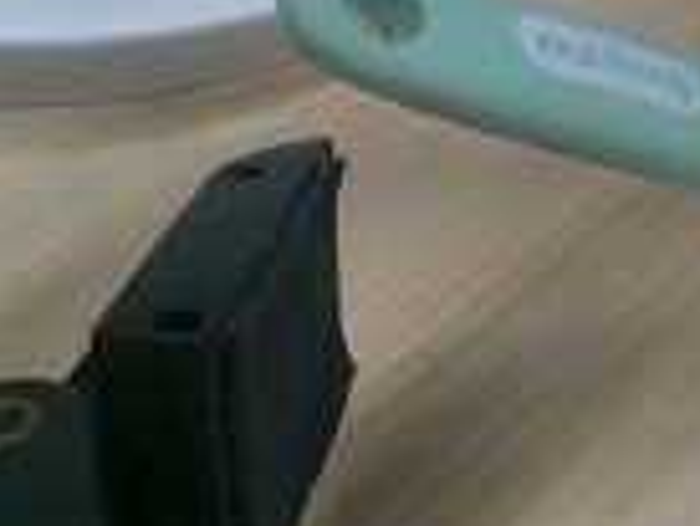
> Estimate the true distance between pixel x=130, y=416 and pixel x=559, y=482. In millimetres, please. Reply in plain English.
I'd say 74 millimeters.
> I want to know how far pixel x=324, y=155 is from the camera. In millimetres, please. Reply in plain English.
Its depth is about 100 millimeters.
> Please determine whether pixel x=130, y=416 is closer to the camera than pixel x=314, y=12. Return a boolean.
True
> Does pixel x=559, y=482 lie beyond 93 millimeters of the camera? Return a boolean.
True
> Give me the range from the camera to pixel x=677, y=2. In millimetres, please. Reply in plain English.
Approximately 179 millimeters.
